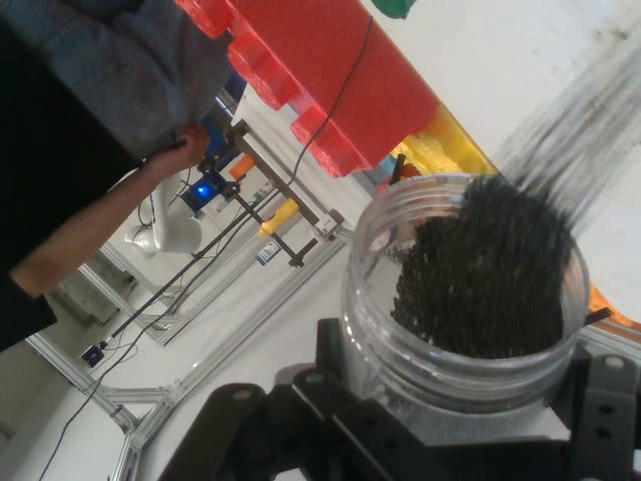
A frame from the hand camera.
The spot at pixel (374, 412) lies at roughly 0.11 m from the camera.
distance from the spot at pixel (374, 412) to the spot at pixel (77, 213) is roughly 1.09 m
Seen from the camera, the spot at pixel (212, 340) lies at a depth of 3.48 m.
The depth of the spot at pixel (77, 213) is 1.10 m.
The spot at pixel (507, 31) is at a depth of 0.49 m.
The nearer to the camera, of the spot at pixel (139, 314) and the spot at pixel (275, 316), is the spot at pixel (275, 316).
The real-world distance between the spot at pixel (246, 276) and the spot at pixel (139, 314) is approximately 0.94 m.
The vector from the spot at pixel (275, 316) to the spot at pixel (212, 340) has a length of 0.59 m.
